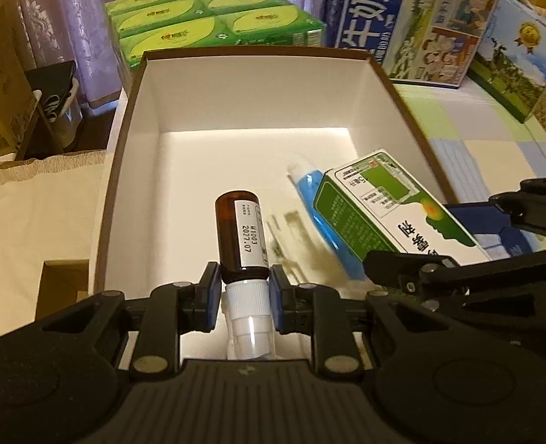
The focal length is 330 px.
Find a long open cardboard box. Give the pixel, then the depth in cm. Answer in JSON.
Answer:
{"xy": [132, 140], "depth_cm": 24.4}

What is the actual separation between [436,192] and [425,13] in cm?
31.9

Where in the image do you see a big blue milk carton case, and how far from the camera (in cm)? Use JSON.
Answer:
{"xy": [407, 9], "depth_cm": 36.2}

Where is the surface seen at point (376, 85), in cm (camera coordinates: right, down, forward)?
(11.3, -14.1, 31.3)

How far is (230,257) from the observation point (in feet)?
0.491

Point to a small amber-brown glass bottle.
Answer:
(241, 232)

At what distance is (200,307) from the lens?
0.105 meters

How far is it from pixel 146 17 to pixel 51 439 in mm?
464

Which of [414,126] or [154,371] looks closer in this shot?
[154,371]

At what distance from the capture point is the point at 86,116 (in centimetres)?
139.4

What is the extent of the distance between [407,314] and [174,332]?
0.208ft

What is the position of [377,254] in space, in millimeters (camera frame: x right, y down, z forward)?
(52, 17, 157)

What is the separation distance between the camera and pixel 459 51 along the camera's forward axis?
1.416 ft

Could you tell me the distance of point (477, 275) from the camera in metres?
0.101

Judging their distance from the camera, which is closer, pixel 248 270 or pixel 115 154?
pixel 248 270

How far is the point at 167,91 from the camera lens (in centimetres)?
32.0

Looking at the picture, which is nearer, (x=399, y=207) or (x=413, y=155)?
(x=399, y=207)

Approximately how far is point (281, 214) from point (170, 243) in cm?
11.5

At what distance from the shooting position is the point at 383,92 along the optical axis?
30.1 centimetres

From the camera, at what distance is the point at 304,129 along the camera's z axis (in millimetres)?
400
